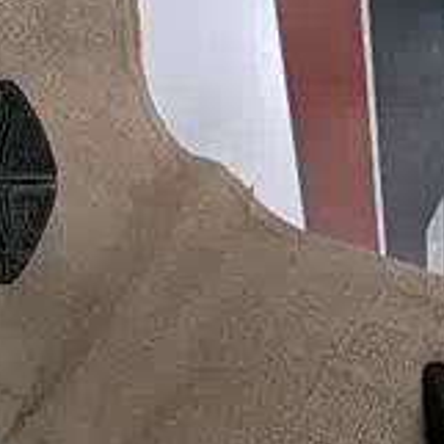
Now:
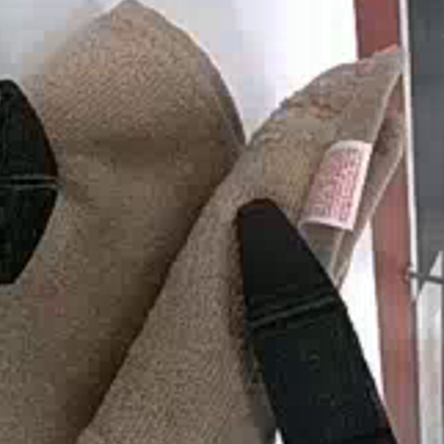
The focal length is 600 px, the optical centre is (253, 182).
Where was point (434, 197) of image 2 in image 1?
[402, 207]
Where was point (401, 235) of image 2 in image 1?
[370, 246]
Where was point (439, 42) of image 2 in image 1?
[403, 58]
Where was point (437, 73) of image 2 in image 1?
[401, 87]
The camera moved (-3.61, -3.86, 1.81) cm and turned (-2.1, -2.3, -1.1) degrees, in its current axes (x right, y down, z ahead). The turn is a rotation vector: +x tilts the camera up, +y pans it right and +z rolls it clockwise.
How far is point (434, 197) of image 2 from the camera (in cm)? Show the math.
In image 1: (402, 207)
Lens distortion: small
With the camera's turn undone = (402, 207) rotated by (2.1, 2.3, 1.1) degrees = (427, 188)
Disparity in y = 188 - 197 = -9 px, too small to triangulate
Estimated depth ≈ 396.9 cm
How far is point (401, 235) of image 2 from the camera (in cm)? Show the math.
In image 1: (370, 246)
Lens distortion: small
With the camera's turn undone = (370, 246) rotated by (2.1, 2.3, 1.1) degrees = (394, 227)
Disparity in y = 227 - 235 = -8 px, too small to triangulate
Estimated depth ≈ 351.1 cm
